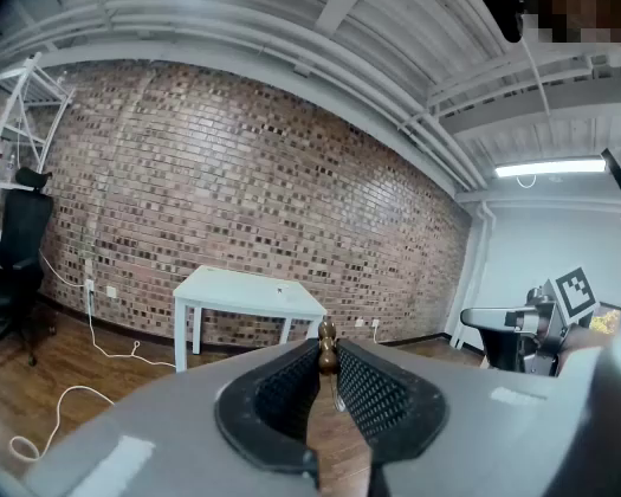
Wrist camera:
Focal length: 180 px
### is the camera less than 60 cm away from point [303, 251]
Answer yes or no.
No.

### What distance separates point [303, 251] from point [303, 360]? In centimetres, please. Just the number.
144.3

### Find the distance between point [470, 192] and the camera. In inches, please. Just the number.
84.1

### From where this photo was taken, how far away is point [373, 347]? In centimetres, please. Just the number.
8.7

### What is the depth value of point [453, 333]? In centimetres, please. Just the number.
245.2

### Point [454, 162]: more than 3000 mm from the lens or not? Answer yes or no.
No.

